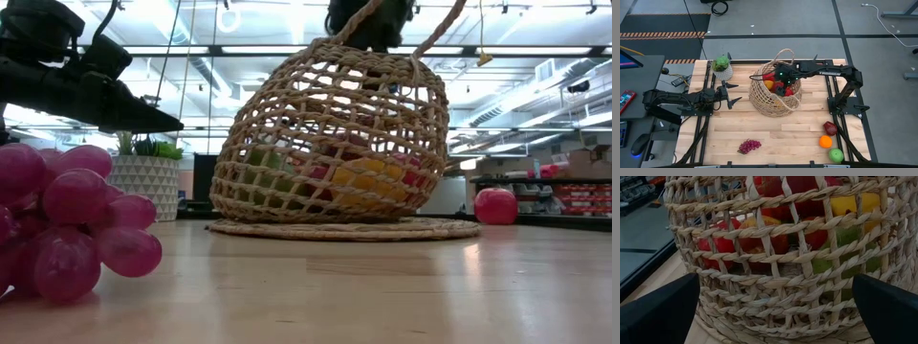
| real distance the surface at <660, 177> to the basket wall located at <793, 230> | 5416 mm |
| Euclidean the surface at <899, 281>–the surface at <660, 179> | 5426 mm |
| nearer item, the basket wall located at <793, 230> vs the surface at <660, 179> | The basket wall located at <793, 230> |
| d_depth(the surface at <660, 177>, the surface at <725, 331>) | 4406 mm |
| depth of the surface at <745, 331> | 253 mm |
